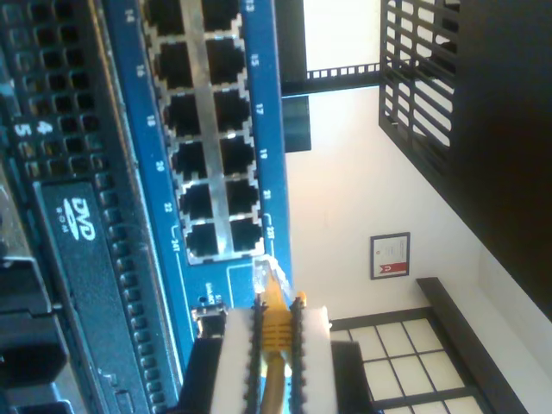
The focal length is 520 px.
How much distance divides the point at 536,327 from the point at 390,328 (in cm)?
100.9

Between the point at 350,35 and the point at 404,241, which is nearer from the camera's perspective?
the point at 350,35

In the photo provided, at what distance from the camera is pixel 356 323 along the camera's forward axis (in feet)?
13.498

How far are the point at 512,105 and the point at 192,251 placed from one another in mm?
234

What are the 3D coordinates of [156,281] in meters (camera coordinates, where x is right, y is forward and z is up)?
(-0.040, 0.166, -0.024)

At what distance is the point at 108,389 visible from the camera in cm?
17.9

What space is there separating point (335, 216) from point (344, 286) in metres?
0.615

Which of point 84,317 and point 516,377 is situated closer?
point 84,317

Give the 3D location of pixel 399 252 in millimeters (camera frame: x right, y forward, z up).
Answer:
(897, 4024, -360)

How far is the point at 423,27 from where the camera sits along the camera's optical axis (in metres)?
0.442

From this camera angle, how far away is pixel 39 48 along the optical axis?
12.6cm

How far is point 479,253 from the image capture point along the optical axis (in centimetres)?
412.5

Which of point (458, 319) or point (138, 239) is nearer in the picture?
point (138, 239)

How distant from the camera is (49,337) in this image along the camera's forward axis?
16.6cm

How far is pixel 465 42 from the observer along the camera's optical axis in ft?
1.208

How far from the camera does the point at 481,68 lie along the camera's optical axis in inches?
13.77

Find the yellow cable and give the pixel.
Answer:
(275,332)

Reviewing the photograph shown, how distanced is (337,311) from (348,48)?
2360 mm
